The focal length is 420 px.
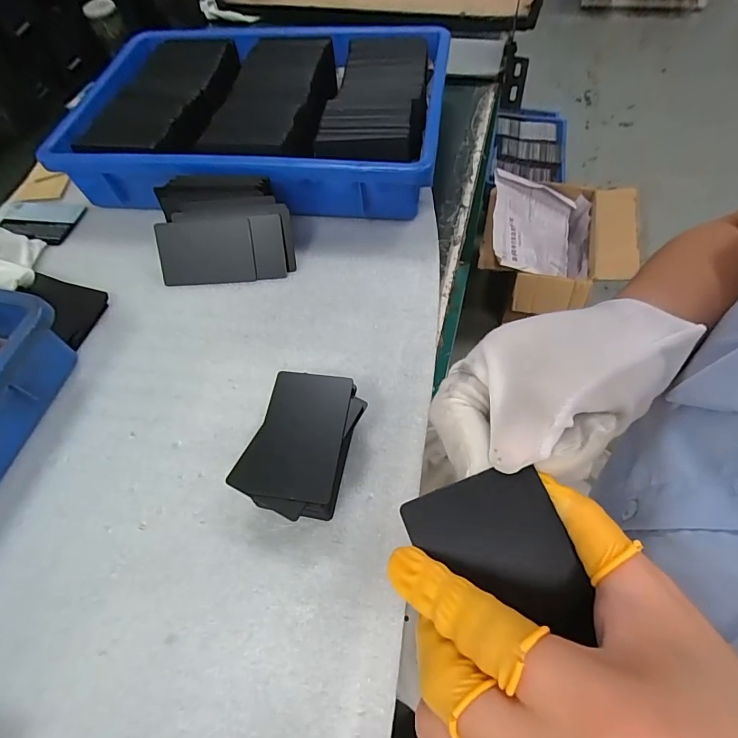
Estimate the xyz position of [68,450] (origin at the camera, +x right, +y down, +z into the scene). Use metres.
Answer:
(-0.223, 0.061, 0.319)

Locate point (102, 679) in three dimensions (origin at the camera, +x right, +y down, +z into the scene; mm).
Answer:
(-156, 183, 243)

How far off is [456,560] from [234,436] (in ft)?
0.70

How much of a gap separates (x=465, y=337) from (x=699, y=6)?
6.035 feet

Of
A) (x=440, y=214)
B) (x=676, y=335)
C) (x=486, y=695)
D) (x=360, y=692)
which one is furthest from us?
(x=440, y=214)

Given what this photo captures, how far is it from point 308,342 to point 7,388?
0.21m

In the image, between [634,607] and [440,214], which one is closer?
[634,607]

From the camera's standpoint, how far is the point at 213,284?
39.3 cm

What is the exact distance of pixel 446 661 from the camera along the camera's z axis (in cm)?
12.2

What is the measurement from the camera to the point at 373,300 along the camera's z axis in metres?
0.37

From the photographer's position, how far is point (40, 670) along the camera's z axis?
24.8cm

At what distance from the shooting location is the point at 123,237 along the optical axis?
0.43m

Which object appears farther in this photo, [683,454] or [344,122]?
[344,122]

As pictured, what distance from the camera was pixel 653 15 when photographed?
6.102 feet

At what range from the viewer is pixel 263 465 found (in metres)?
0.27

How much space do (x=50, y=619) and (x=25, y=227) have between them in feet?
1.24

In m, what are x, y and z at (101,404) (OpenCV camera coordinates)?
(-0.209, 0.028, 0.337)

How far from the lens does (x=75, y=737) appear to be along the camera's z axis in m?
0.23

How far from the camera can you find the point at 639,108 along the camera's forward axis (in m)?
1.65

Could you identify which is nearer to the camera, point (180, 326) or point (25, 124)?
point (180, 326)

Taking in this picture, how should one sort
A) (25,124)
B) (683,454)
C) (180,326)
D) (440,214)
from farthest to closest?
(25,124)
(440,214)
(180,326)
(683,454)

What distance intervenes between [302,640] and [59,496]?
20.2 centimetres

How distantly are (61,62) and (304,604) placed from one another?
2.281 feet
